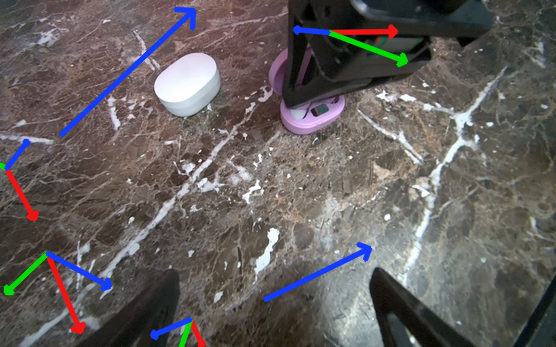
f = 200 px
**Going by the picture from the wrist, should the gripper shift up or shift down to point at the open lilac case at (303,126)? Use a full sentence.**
To face the open lilac case at (303,126) head-on, the arm should shift in its camera frame up.

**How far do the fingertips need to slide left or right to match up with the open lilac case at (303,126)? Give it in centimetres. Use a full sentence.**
The lateral move that lines the hand up with the open lilac case at (303,126) is 2.8 cm right.

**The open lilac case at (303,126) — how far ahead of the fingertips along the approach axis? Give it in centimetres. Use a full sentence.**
Along the gripper's pointing direction, the open lilac case at (303,126) lies ahead of the fingertips by 9.9 cm.

